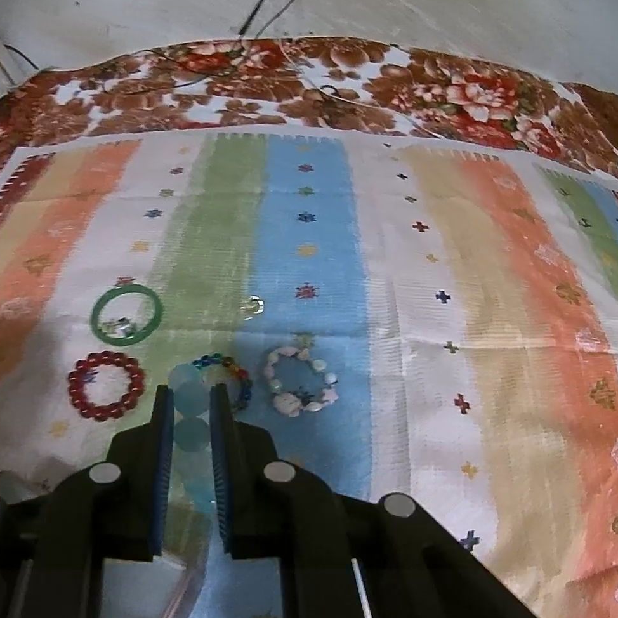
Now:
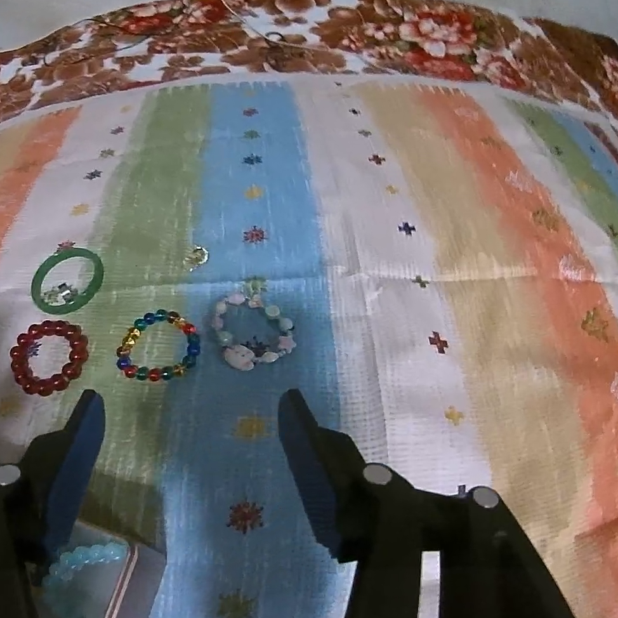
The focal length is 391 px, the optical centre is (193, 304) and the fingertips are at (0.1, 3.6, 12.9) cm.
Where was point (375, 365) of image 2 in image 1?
[405, 420]
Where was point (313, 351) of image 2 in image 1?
[352, 404]
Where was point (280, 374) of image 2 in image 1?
[322, 422]
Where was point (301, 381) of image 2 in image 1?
[340, 430]
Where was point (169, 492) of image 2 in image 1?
[214, 519]
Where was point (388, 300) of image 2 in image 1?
[421, 363]
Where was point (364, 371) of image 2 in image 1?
[396, 425]
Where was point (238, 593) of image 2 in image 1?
[270, 614]
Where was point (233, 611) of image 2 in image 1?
out of view
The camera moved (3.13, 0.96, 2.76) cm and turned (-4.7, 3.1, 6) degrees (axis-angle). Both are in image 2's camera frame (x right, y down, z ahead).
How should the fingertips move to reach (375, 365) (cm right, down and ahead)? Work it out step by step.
Match in image 1: (405, 420)
Lens distortion: too large to triangulate
Estimated depth ≈ 25.3 cm
Right of the camera ≈ 12.9 cm
Down from the camera ≈ 4.3 cm
Offset = (right, down, depth) - fingertips = (12.9, 4.3, 25.3) - (0.1, 3.6, 12.9) = (12.8, 0.7, 12.4) cm
If I closed now, would that point be between the fingertips? no
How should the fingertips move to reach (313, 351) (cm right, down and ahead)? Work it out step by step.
Match in image 1: (352, 404)
Lens distortion: too large to triangulate
Estimated depth ≈ 27.1 cm
Right of the camera ≈ 8.6 cm
Down from the camera ≈ 3.4 cm
Offset = (right, down, depth) - fingertips = (8.6, 3.4, 27.1) - (0.1, 3.6, 12.9) = (8.5, -0.2, 14.2) cm
If I closed now, would that point be between the fingertips? no
